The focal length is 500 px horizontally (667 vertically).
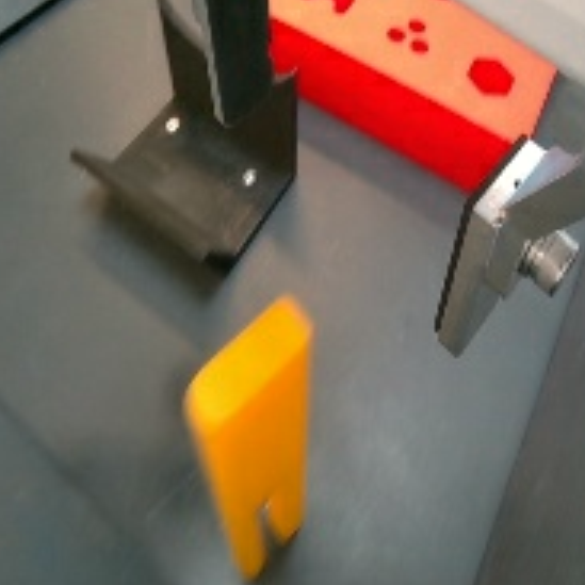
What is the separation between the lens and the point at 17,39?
0.47 m

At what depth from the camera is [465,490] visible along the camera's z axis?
28.5 cm

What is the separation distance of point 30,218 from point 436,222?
301mm

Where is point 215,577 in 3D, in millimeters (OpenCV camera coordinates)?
(-41, 114, 267)

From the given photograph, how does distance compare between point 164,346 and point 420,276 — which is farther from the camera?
point 420,276

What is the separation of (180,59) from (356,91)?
138 mm

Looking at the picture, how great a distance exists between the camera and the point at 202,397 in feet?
0.48

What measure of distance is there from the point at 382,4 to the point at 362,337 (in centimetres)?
21.6

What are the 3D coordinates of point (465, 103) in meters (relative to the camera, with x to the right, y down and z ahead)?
(0.125, -0.103, 0.354)

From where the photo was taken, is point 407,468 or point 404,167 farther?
point 404,167

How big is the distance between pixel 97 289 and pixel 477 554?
0.890ft

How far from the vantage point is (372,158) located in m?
0.40

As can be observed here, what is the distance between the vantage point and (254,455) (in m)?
0.17

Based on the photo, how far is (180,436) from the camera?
301mm

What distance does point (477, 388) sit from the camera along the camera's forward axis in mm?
313

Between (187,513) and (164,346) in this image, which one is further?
(164,346)

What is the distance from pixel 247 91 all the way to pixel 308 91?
0.27 m

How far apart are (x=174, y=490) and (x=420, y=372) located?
16.0cm

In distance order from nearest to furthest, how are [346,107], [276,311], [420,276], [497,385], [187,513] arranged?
1. [276,311]
2. [187,513]
3. [497,385]
4. [420,276]
5. [346,107]

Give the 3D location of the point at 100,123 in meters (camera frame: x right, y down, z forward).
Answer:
(-0.158, -0.105, 0.418)

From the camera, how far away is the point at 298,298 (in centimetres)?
34.3

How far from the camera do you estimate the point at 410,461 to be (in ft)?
0.96

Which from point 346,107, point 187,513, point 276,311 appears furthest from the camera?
point 346,107
